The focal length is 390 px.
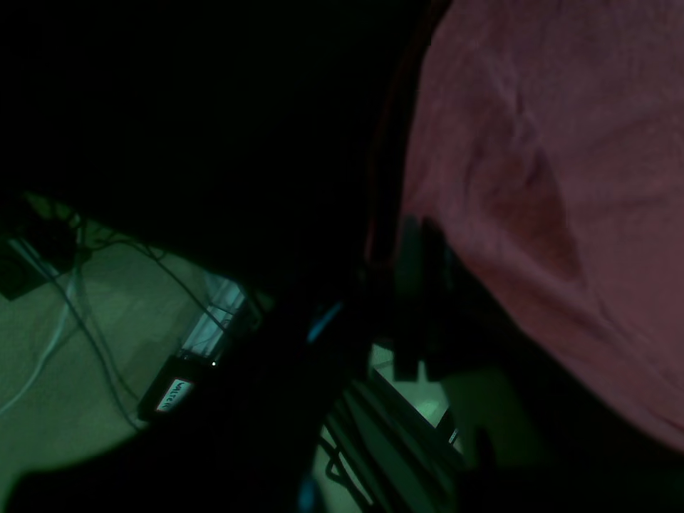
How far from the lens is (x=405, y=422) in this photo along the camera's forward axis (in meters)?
0.358

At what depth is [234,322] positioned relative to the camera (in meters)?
0.895

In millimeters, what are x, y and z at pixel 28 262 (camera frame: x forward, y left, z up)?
(730, 529, -11)

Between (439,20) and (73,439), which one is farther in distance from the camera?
(73,439)

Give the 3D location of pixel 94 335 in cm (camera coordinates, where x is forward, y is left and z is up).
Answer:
(81.7, 47.5, -15.5)

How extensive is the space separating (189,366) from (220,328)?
0.098 metres

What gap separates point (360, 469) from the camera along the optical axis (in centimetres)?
34.8

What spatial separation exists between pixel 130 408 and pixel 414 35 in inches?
37.84

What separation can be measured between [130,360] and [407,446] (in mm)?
716

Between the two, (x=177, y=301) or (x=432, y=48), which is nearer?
(x=432, y=48)

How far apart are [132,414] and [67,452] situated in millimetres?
136

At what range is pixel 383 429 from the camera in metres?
0.351

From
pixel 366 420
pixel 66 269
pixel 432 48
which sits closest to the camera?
pixel 432 48

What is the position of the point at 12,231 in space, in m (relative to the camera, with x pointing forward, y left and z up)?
(0.709, 0.538, 0.041)

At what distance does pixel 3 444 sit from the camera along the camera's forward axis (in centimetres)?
81.1

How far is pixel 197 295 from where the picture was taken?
2.844 ft

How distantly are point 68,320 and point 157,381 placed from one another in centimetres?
19.9

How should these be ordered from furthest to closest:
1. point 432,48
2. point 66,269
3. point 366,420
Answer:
1. point 66,269
2. point 366,420
3. point 432,48

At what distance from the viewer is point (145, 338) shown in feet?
2.796

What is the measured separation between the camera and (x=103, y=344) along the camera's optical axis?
0.825 m

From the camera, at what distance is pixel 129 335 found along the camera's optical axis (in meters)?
0.839

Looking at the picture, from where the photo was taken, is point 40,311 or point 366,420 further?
point 40,311

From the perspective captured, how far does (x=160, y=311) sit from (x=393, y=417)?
0.647 metres
